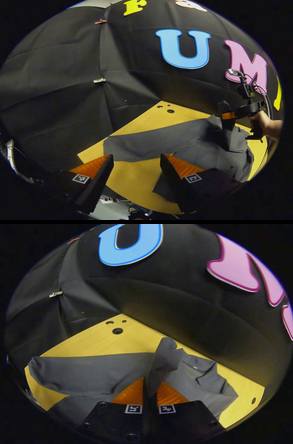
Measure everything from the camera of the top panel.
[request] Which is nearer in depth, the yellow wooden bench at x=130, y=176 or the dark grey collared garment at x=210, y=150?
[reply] the yellow wooden bench
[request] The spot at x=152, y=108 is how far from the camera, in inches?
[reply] 28.1 inches
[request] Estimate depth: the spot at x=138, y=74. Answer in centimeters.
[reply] 73.4 centimeters
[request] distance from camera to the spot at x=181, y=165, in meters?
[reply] 0.107 meters
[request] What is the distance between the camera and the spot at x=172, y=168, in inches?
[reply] 4.1 inches
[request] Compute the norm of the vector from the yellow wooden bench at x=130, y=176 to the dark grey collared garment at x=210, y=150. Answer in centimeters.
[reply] 34.9 centimeters
